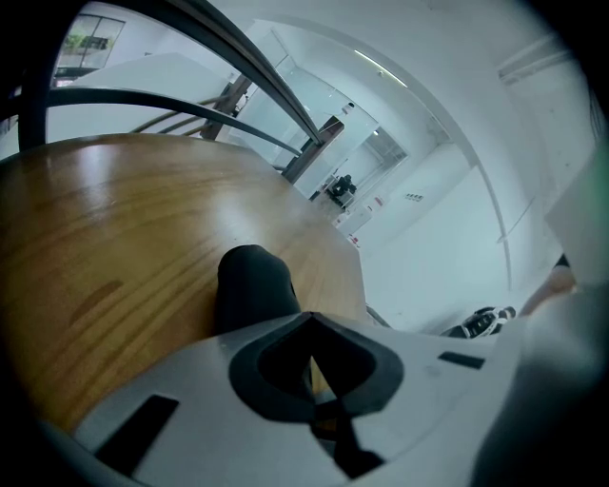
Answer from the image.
- what depth is point x=325, y=165 at
- 2989mm.
- Given point x=314, y=370 and point x=284, y=248, return the one closer to the camera.
- Point x=314, y=370.
- Farther one, point x=326, y=188 or point x=246, y=225?
- Point x=326, y=188.
- I want to know how far point x=283, y=117 is from the camera.
- 2555mm.
- Distance of point x=206, y=304 from camera < 50mm? (yes/no)
- No.
- How far off is point x=326, y=188 from point x=246, y=225?
- 5119mm.
